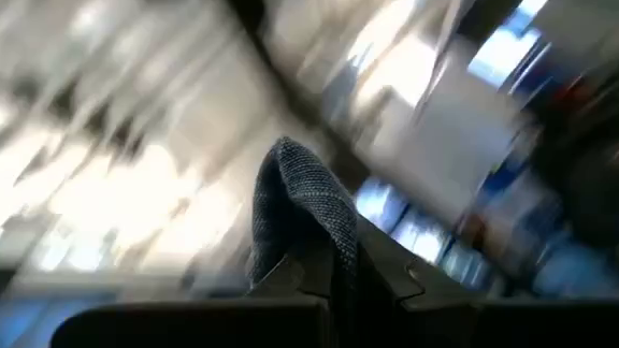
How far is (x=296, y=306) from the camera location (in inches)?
1.38

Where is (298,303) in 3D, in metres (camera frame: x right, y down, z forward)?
(-0.001, 0.013, 0.035)

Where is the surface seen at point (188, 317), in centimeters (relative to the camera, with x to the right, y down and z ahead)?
(-1.2, 1.4, 3.5)

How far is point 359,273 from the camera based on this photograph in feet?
0.26

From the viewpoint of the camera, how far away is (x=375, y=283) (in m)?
0.07

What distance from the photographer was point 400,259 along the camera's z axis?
7.3 centimetres

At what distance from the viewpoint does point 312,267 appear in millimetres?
69

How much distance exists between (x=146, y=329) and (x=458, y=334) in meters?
0.03

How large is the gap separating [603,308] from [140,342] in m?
0.05

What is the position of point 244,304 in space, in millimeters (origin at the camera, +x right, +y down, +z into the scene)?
(-7, 13, 35)

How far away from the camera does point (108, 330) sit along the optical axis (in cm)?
3.6

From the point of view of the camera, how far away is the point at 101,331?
3.6 cm

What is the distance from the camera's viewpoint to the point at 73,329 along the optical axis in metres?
0.04

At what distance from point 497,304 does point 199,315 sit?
0.098 feet

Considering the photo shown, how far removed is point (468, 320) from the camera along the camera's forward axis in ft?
0.12
